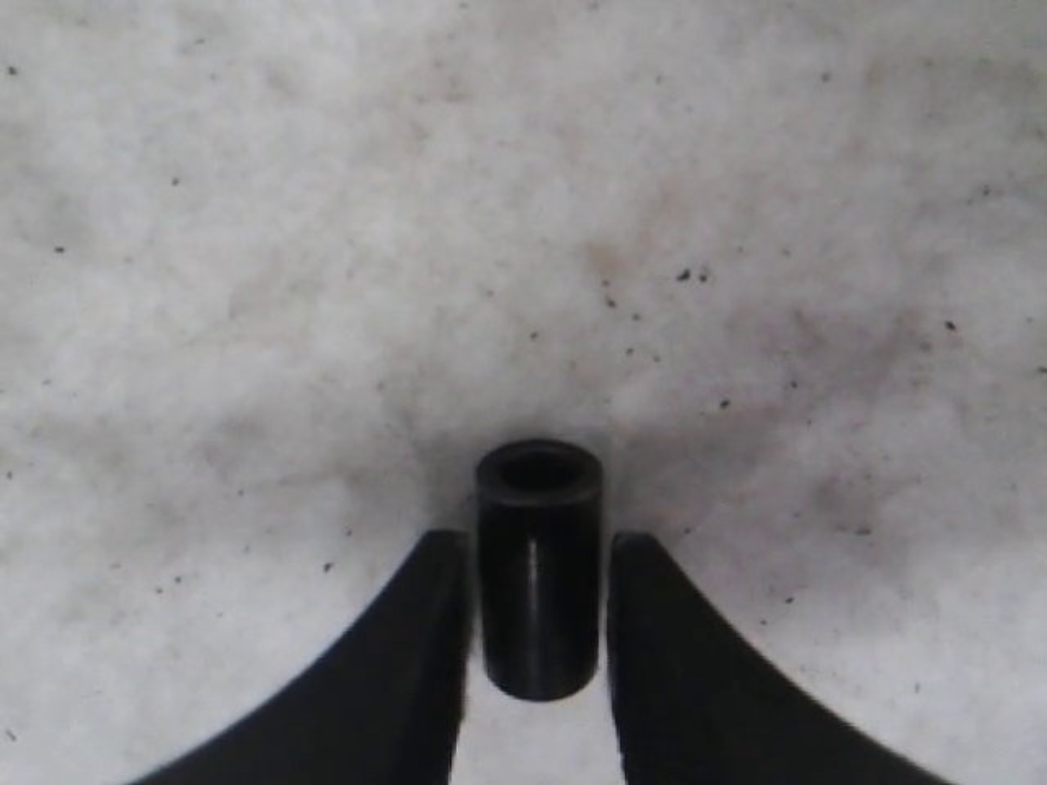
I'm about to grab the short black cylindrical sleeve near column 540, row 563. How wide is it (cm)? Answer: 1.7 centimeters
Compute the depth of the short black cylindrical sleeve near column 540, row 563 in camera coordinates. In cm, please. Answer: 10.6 centimeters
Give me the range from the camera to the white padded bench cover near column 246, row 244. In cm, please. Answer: 10.5 centimeters
